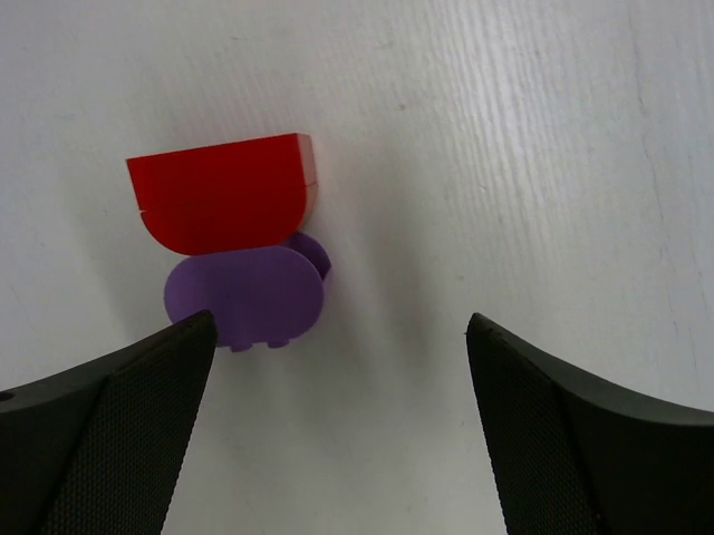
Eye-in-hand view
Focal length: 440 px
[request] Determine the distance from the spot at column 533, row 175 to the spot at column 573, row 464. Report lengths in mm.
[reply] Around 132mm.
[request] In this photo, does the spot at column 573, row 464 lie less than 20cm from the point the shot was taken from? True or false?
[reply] true
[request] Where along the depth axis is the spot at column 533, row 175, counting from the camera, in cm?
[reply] The depth is 18.0cm.
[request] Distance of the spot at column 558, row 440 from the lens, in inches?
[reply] The camera is 3.3in from the spot at column 558, row 440.
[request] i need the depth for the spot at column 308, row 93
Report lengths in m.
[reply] The camera is 0.175m from the spot at column 308, row 93.
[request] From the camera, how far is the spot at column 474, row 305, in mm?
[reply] Its depth is about 197mm.
